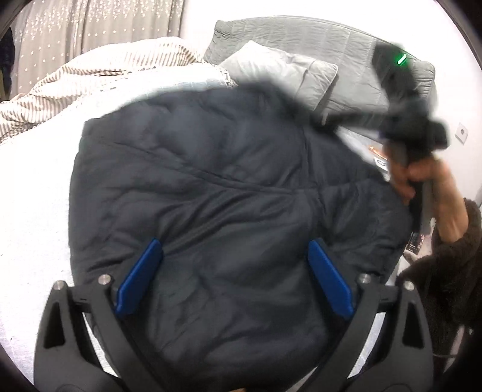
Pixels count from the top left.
The photo places the striped beige duvet at x=99, y=78 at a depth of 20.3 inches.
The distance between the lens and the grey pillow at x=280, y=72 is 33.0 inches.
Of the point at x=371, y=282 and the point at x=217, y=35, the camera is farther from the point at x=217, y=35.
The point at x=334, y=93 sits 31.7 inches from the camera.
From where the picture was taken, the point at x=334, y=258 is about 3.4 inches away.
Measured from the camera, the point at x=320, y=59 is 30.4 inches away.
